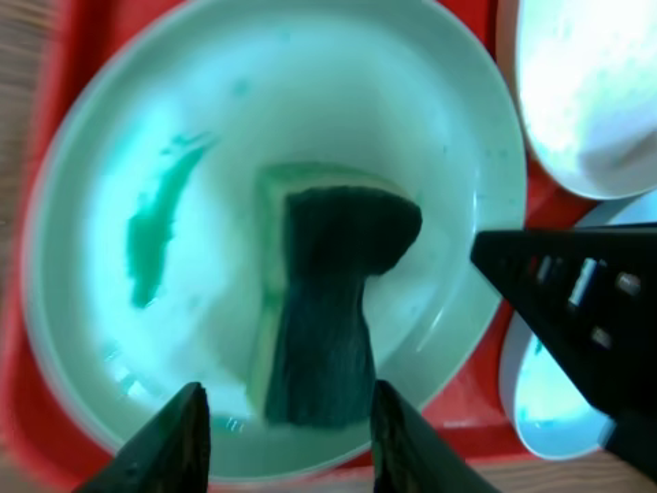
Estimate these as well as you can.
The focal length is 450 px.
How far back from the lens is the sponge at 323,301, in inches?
6.1 in
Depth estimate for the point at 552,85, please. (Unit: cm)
20.5 cm
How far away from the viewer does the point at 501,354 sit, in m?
0.261 m
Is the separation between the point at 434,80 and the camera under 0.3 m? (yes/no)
yes
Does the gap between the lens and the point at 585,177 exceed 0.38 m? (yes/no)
no
